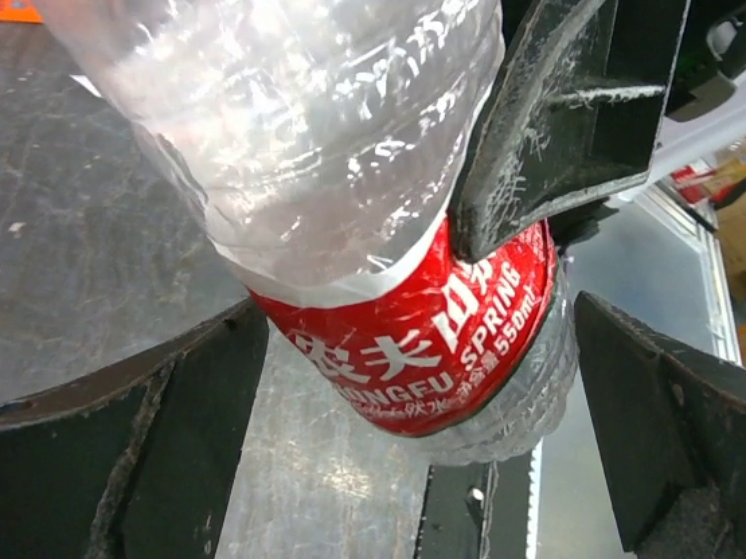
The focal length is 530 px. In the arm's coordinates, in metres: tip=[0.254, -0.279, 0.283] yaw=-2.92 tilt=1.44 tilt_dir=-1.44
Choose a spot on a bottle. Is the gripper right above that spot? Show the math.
Bottle: at (300, 62)
Going straight down, the gripper lands at: (418, 307)
Gap right in the picture ≈ -0.064 m
Gap up in the picture ≈ -0.011 m (measured parallel to the ground, though from here the point appears above the landing spot)
Picture right, in the arm's axes = (cos(yaw), sin(yaw)) = (cos(-2.92), sin(-2.92)) = (-0.976, -0.220)
Picture up, in the arm's axes = (-sin(yaw), cos(yaw)) = (0.220, -0.976)
Move = gap right × picture right + gap up × picture up = -0.064 × (-0.976, -0.220) + (-0.011) × (0.220, -0.976) = (0.060, 0.025) m
New position = tip + move = (0.254, -0.279) + (0.060, 0.025) = (0.314, -0.254) m
Length of the move = √(0.060² + 0.025²) = 0.065 m
Lined up (within 0.02 m)? 0.065 ≥ 0.02, so no
